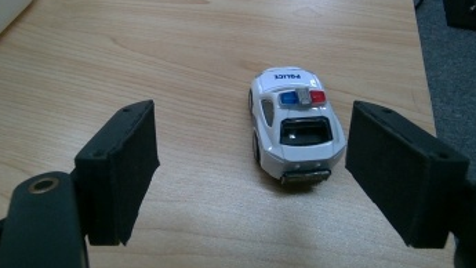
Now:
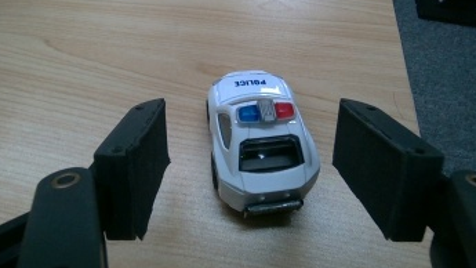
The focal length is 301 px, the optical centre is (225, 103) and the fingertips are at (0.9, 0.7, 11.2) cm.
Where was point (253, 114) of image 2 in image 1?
[292, 99]
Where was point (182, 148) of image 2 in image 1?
[228, 129]
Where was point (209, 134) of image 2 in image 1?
[250, 118]
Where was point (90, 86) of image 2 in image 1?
[151, 77]
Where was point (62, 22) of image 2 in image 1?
[125, 24]
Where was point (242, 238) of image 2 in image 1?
[278, 201]
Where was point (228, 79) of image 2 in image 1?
[268, 73]
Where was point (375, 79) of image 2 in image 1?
[396, 78]
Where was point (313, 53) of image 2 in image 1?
[341, 54]
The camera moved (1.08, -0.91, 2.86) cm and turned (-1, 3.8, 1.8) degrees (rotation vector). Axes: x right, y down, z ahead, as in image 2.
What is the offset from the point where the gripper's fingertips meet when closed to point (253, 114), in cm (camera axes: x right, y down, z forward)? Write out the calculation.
In image 1: (292, 99)
Lens distortion: small
With the camera's turn undone = (292, 99) rotated by (1, -3.8, -1.8) degrees = (271, 92)
Shift in y = 92 − 114 = -22 px
Pixels from centre = 92 − 103 = -11 px
Depth = (focal length × move down − pixels from centre × move ahead) ÷ shift = (301 × (-0.91) − (-11) × 2.86) ÷ (-22) = (-273.91 − (-31.46)) ÷ (-22) = -242.45 ÷ (-22) = 11.0 cm
Right of the camera = (x − centre x) × depth ÷ focal length = (253 − 225) × 11.0 ÷ 301 = 1.0 cm
Down from the camera = (y − centre y) × depth ÷ focal length = (114 − 103) × 11.0 ÷ 301 = 0.4 cm
Offset = (right, down, depth) − fingertips = (1.0, 0.4, 11.0) − (0.9, 0.7, 11.2) = (0.1, -0.3, -0.2) cm
Between the fingers? yes
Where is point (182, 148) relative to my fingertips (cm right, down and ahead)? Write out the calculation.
In image 1: (228, 129)
Lens distortion: small
With the camera's turn undone = (228, 129) rotated by (1, -3.8, -1.8) degrees = (209, 124)
Shift in x = 209 − 182 = 27 px
Pixels from centre = 209 − 225 = -16 px
Depth = (focal length × move right − pixels from centre × move ahead) ÷ shift = (301 × 1.08 − (-16) × 2.86) ÷ 27 = (325.08 − (-45.76)) ÷ 27 = 370.84 ÷ 27 = 13.7 cm
Right of the camera = (x − centre x) × depth ÷ focal length = (182 − 225) × 13.7 ÷ 301 = -2.0 cm
Down from the camera = (y − centre y) × depth ÷ focal length = (148 − 103) × 13.7 ÷ 301 = 2.0 cm
Offset = (right, down, depth) − fingertips = (-2.0, 2.0, 13.7) − (0.9, 0.7, 11.2) = (-2.9, 1.3, 2.5) cm
Between the fingers? no
